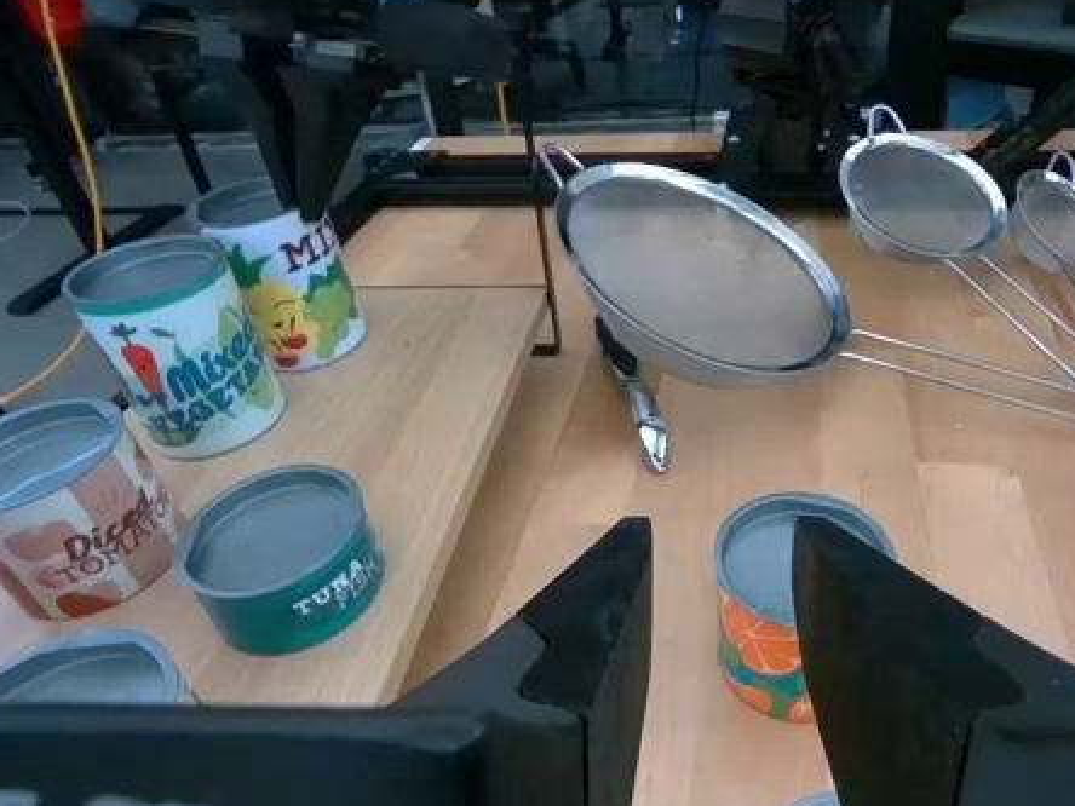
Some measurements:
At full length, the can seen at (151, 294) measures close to 0.101m.
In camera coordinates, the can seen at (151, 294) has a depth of 0.329m.
